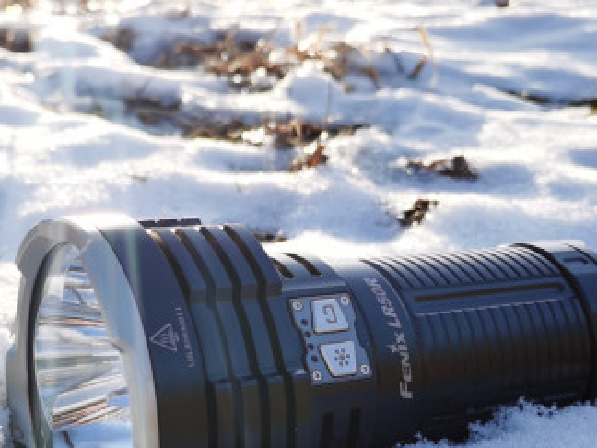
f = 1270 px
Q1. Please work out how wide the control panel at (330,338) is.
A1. 1.4 cm

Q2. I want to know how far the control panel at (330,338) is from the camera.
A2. 30.6 cm

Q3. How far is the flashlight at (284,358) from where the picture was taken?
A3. 29.3 cm

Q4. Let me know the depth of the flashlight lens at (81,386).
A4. 34.6 cm

